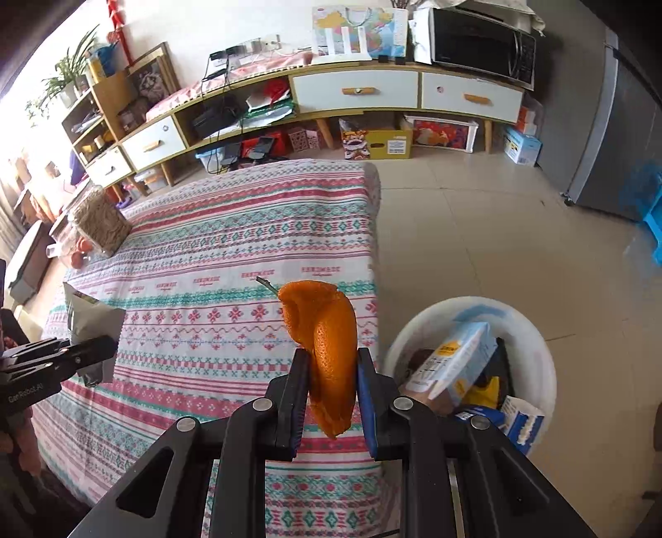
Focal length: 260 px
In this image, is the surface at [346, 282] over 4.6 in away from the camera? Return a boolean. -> True
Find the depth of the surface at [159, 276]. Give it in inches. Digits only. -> 11.9
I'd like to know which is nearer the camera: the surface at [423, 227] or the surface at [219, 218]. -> surface at [219, 218]
